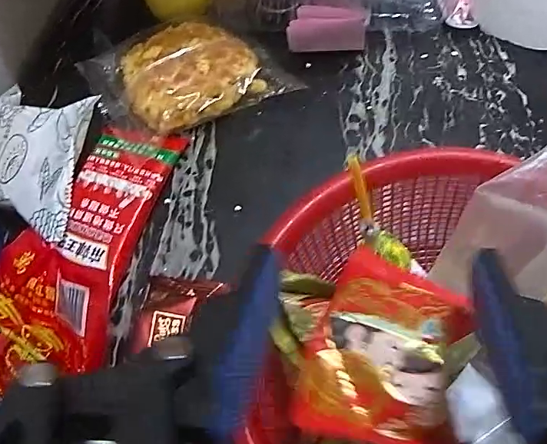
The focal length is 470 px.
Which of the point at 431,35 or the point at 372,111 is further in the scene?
the point at 431,35

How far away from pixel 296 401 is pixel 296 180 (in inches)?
6.26

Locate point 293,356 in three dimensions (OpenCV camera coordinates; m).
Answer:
(0.005, 0.044, 0.152)

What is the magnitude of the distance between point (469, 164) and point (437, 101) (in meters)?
0.110

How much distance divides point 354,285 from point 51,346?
5.54 inches

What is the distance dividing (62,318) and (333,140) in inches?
7.07

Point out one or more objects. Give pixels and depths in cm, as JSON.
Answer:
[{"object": "red-gold snack packet", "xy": [385, 361], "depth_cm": 12.7}, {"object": "red basket", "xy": [435, 176], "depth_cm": 19.6}, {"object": "dark worktop", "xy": [449, 93], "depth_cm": 28.7}]

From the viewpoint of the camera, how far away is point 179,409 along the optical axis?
0.245ft

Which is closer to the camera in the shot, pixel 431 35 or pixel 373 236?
pixel 373 236

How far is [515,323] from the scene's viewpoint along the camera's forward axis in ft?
0.267

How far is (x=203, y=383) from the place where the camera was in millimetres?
81

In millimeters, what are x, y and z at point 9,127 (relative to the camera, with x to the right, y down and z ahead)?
(-156, -46, 239)

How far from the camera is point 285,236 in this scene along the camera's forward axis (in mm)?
178

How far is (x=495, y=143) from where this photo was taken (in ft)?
0.867

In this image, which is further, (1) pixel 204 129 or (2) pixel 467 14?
(2) pixel 467 14

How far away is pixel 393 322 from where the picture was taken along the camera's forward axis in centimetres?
13.4

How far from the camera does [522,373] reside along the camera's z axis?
7.1 cm

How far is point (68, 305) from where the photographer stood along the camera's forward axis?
198 mm
